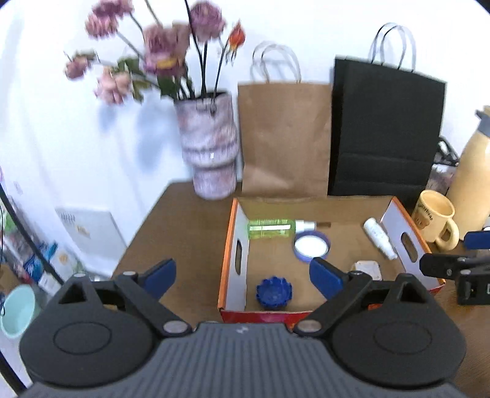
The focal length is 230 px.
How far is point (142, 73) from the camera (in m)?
0.381
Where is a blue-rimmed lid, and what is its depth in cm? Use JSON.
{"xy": [311, 245], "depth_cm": 39.7}
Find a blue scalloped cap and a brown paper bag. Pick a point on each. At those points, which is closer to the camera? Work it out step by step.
Blue scalloped cap: pixel (273, 292), depth ≈ 31.4 cm
Brown paper bag: pixel (285, 135), depth ≈ 47.7 cm
Compare the depths: 31.4 < 47.7
Answer: blue scalloped cap
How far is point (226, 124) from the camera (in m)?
0.454
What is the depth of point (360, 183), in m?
0.464
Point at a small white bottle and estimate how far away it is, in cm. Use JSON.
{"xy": [380, 239], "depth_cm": 37.2}
